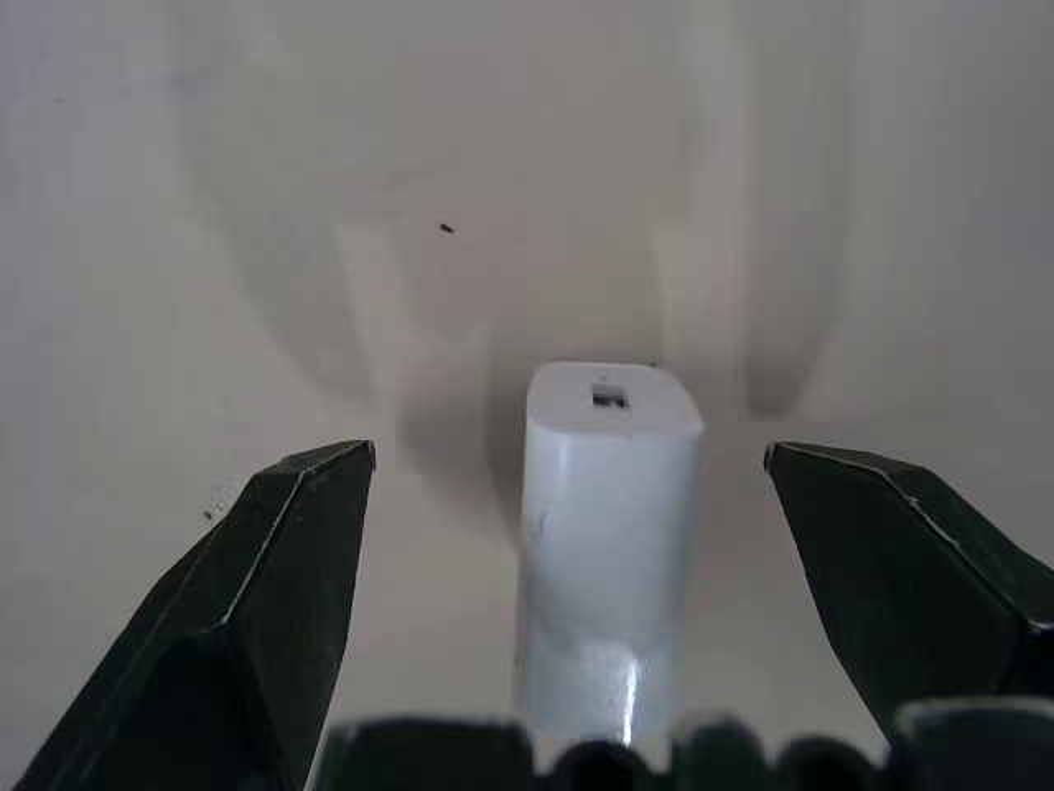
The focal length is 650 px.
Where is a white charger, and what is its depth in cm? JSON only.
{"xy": [608, 528], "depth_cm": 8.7}
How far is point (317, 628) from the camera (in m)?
0.076
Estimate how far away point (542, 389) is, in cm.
9.8
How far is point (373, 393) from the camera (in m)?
0.119
